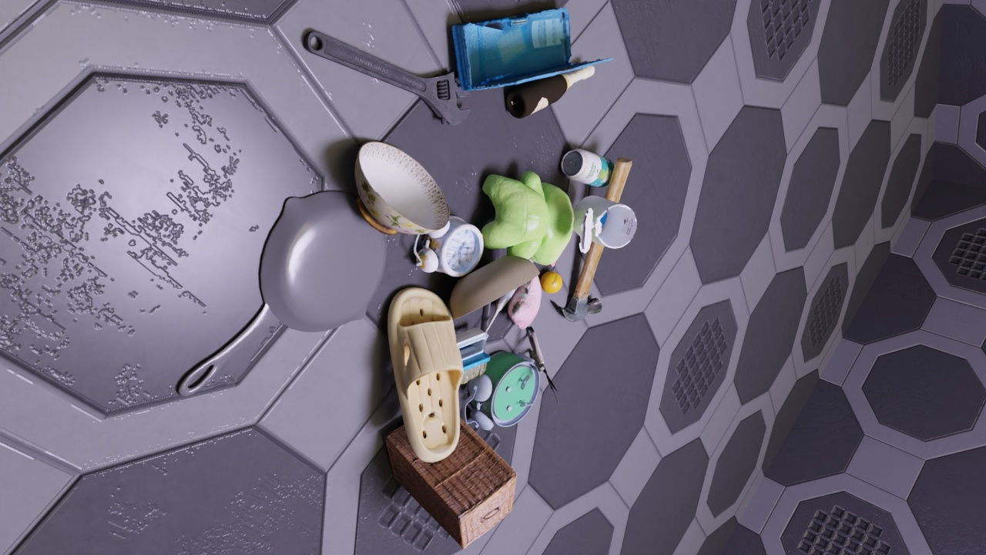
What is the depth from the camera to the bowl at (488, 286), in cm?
109.2
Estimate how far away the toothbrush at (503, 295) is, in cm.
120.1
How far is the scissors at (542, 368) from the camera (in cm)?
125.2
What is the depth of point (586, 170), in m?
1.212
